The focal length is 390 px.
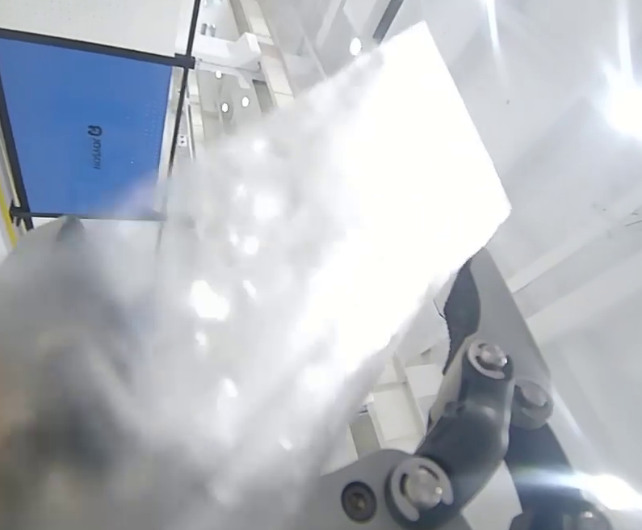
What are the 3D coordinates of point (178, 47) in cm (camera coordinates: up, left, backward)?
(126.8, 82.2, -205.4)

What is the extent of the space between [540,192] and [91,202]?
15.182ft

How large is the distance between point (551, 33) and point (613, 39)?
63.0 cm

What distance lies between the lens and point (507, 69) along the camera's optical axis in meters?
4.518

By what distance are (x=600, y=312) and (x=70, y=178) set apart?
16.606ft

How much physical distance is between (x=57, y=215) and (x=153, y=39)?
1737mm

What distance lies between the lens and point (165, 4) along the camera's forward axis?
1833 mm

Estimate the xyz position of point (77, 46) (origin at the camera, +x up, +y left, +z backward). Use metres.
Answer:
(1.213, 1.350, -1.879)

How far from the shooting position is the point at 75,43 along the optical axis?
1.864 metres

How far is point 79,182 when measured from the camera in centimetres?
265.8

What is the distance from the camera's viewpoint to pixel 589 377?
4.329 m

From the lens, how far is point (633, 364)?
3970mm

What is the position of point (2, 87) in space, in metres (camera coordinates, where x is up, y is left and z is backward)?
(1.034, 1.870, -1.940)

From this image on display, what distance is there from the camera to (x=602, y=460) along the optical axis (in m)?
4.279

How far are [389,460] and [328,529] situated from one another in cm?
1.5

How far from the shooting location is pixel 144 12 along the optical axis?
183.6 cm

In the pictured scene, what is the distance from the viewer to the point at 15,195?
2.647 meters
